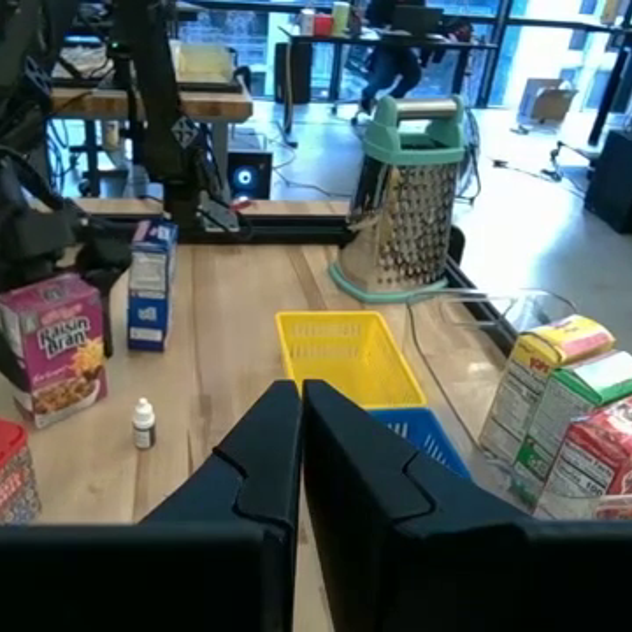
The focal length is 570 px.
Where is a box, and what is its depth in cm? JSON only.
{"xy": [620, 453], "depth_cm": 34.3}
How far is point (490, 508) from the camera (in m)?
0.059
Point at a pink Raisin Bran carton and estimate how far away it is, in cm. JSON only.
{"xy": [51, 313], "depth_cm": 47.3}
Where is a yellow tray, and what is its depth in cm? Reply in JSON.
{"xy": [339, 344], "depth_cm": 60.4}
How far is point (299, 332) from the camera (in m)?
0.592
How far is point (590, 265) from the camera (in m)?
2.787
